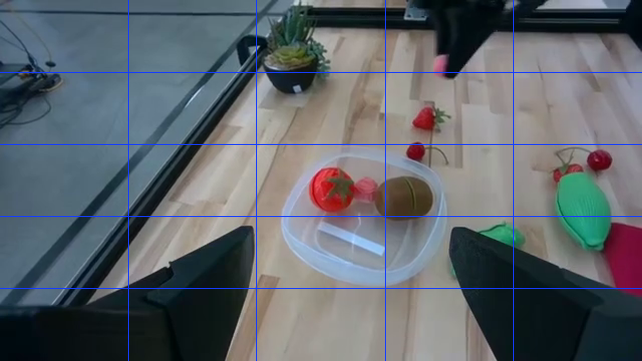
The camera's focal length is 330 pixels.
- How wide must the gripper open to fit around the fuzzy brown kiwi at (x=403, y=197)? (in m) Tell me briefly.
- It measures about 0.066 meters.
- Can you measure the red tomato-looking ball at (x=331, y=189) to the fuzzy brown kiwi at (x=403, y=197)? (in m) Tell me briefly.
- It's about 0.083 meters.
